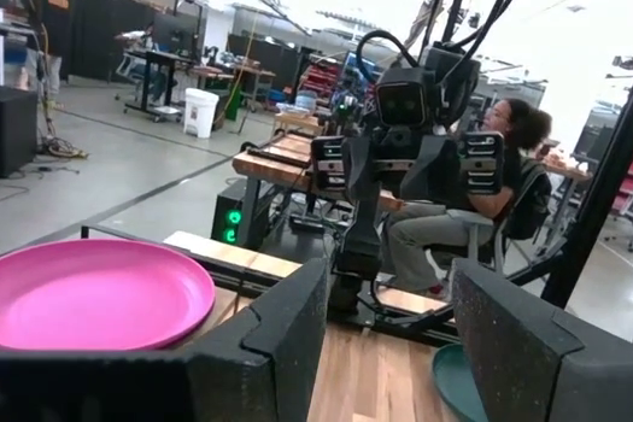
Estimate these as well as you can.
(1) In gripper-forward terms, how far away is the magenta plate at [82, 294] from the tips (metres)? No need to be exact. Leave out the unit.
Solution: 0.22
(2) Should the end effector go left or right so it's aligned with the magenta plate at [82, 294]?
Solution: left
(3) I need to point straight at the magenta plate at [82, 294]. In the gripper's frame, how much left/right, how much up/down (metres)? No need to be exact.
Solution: left 0.27 and down 0.15
